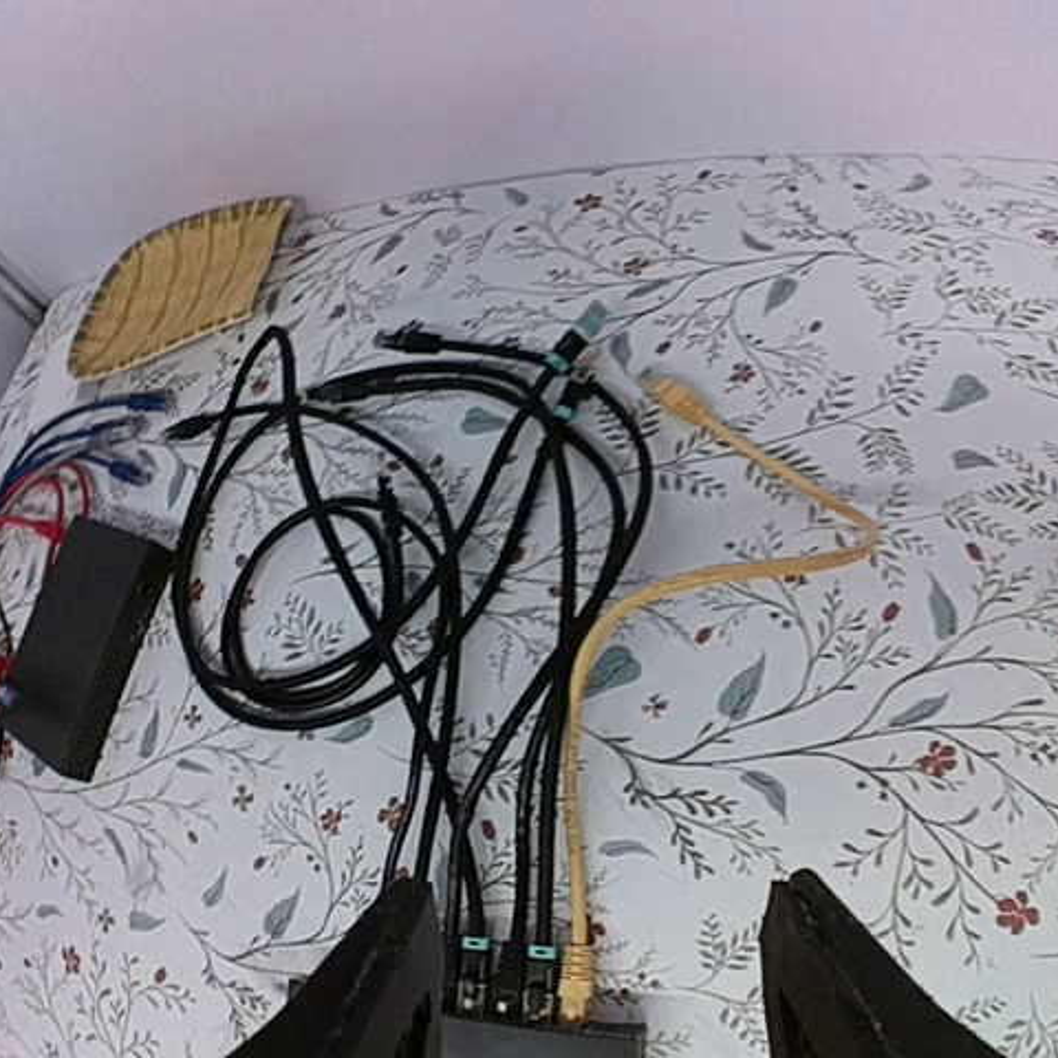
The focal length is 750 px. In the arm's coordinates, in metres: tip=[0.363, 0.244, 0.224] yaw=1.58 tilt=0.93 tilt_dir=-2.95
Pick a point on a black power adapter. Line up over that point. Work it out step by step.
Black power adapter: pixel (100, 589)
Going straight down, the gripper lands at: (727, 883)
Gap right in the image ≈ -0.367 m
Gap up in the image ≈ 0.157 m
Image right, in the arm's axes = (cos(yaw), sin(yaw)) = (cos(1.58), sin(1.58)) = (-0.009, 1.000)
Image up, in the arm's axes = (-sin(yaw), cos(yaw)) = (-1.000, -0.009)
Move = gap right · image right + gap up · image up = -0.367 · (-0.009, 1.000) + 0.157 · (-1.000, -0.009) = (-0.154, -0.368) m
New position = tip + move = (0.363, 0.244) + (-0.154, -0.368) = (0.209, -0.124) m
Distance to move = √((-0.154)² + (-0.368)²) = 0.399 m
Lined up before moving (within 0.02 m)? 0.399 ≥ 0.02, so no
